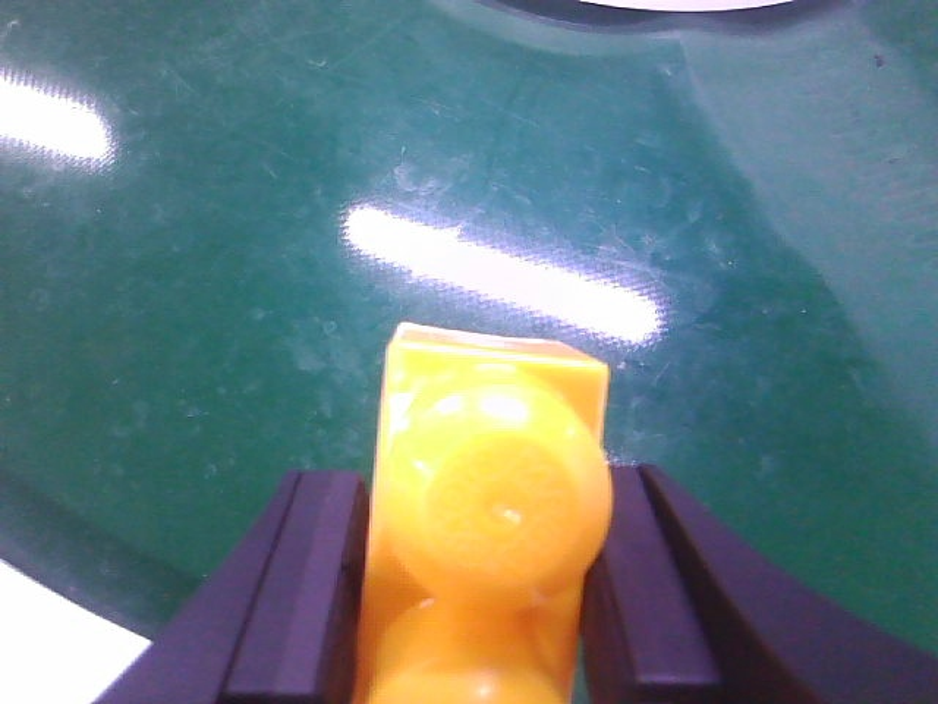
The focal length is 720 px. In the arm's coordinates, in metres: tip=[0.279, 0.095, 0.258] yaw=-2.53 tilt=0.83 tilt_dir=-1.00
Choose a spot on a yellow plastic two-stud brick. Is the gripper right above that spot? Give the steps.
Yellow plastic two-stud brick: at (491, 442)
Going straight down, the gripper lands at: (470, 509)
Gap right in the image ≈ 0.001 m
Gap up in the image ≈ 0.001 m
Image right, in the arm's axes = (cos(yaw), sin(yaw)) = (cos(-2.53), sin(-2.53)) = (-0.819, -0.574)
Image up, in the arm's axes = (-sin(yaw), cos(yaw)) = (0.574, -0.819)
Move = gap right * image right + gap up * image up = 0.001 * (-0.819, -0.574) + 0.001 * (0.574, -0.819) = (0.000, -0.001) m
Target = tip + move = (0.279, 0.095) + (0.000, -0.001) = (0.279, 0.094) m
Distance to move = sqrt(0.000^2 + (-0.001)^2) = 0.001 m
Lined up (within 0.02 m)? 0.001 < 0.02, so yes
